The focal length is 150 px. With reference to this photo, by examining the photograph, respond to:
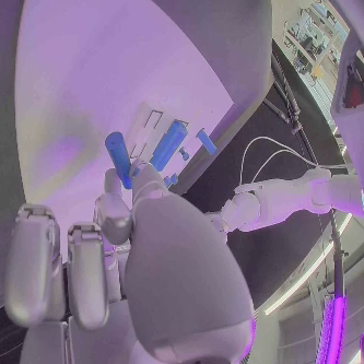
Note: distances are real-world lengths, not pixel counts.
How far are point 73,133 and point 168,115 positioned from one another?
101 mm

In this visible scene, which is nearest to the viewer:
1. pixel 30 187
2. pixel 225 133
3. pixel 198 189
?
pixel 30 187

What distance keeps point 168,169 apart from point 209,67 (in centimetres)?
19.0

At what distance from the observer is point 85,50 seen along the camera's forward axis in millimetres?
67

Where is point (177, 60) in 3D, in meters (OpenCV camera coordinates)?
(0.001, -0.098, 0.136)

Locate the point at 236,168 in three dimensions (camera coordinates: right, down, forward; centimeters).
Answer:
(29.9, -6.2, 80.5)

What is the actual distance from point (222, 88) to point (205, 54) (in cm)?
10.7

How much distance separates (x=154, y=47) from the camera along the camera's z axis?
0.106 metres

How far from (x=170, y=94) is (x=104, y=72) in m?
0.089

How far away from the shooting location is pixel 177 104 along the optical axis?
18.7cm

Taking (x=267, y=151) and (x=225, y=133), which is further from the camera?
(x=267, y=151)

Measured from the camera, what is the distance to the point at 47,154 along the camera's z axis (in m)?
0.086

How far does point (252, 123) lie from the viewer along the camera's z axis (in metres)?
0.730

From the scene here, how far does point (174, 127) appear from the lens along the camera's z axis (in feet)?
0.577

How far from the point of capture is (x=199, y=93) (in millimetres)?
210

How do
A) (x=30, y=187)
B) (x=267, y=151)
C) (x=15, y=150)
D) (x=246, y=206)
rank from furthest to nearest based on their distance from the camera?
(x=267, y=151)
(x=246, y=206)
(x=30, y=187)
(x=15, y=150)

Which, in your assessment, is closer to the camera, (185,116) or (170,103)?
(170,103)

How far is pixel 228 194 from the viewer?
0.839m

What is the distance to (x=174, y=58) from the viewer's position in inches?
5.15

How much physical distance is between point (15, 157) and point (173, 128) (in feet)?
0.523

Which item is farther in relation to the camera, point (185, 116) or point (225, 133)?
point (225, 133)

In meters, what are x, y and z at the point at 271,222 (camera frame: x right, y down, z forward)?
(0.269, 0.084, 0.402)

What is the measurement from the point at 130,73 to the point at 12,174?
117 millimetres
